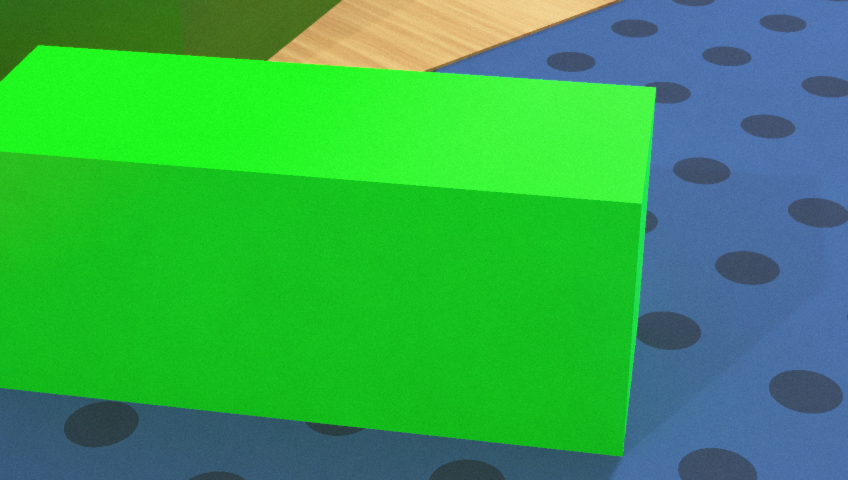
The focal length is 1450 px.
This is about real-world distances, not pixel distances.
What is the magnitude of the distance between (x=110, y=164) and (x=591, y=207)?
0.301 ft

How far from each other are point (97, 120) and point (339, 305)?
0.202 ft

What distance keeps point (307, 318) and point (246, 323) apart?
0.013 metres

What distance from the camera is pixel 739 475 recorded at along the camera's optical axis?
0.932 ft

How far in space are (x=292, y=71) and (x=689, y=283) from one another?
0.108 m

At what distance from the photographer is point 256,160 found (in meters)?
0.275

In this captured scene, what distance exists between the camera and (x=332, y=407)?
29.7 cm

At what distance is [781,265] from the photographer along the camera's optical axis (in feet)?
1.148

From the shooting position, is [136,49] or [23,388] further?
[136,49]

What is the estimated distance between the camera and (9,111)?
0.295m

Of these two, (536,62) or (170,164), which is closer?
(170,164)

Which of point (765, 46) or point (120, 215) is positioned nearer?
point (120, 215)

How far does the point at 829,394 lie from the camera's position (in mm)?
306

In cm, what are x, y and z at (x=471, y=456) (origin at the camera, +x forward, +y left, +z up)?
(29.0, -1.0, -4.3)

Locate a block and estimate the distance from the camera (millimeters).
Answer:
(325, 243), 276 millimeters

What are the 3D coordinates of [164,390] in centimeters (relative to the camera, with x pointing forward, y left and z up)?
(30.3, 5.4, -3.1)

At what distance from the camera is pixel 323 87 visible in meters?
0.303

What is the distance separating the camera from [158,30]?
16.01 inches
